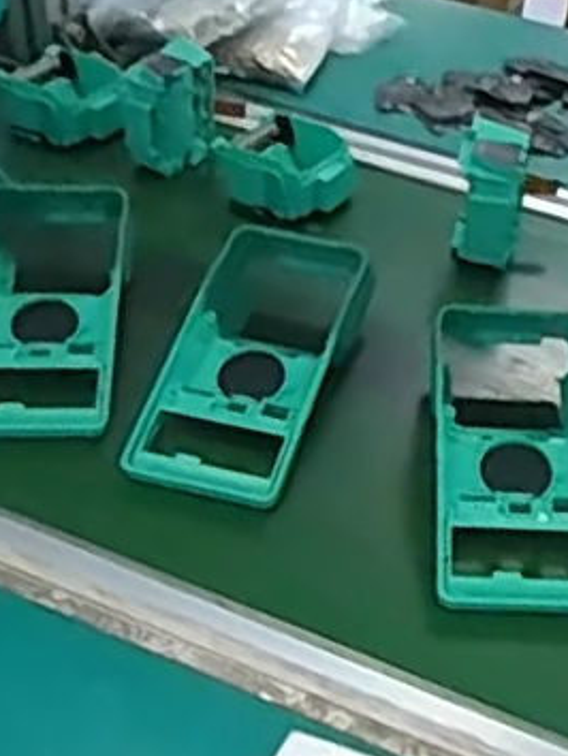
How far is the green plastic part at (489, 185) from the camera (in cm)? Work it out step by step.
Endpoints: (496, 121), (483, 268)
Physical size ≈ 9.3 cm
Size in pixels = √((496 - 483)² + (268 - 121)²) = 148 px
Focal length ≈ 1250 px
Distance = focal length × physical size / size in pixels = 1250 × 9.3 / 148 = 78.5 cm
